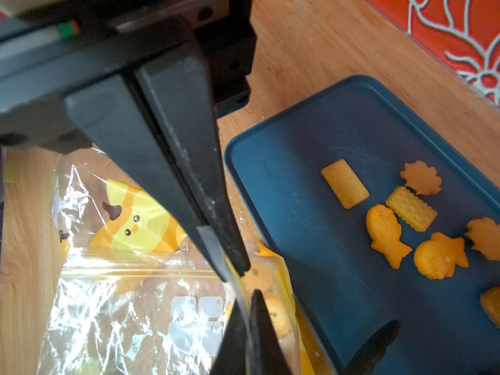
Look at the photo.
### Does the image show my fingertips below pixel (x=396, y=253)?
Yes.

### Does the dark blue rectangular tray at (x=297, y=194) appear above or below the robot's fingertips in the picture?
The dark blue rectangular tray at (x=297, y=194) appears above the robot's fingertips in the picture.

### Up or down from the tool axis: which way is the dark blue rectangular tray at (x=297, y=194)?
The gripper should go down.

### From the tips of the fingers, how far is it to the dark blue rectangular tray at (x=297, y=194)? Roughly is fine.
Looks like 8 inches.

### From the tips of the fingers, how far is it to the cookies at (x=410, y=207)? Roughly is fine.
Looks like 10 inches.

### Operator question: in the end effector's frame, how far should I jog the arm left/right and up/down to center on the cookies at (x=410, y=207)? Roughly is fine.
The gripper should go 7 inches to the right and 2 inches down.

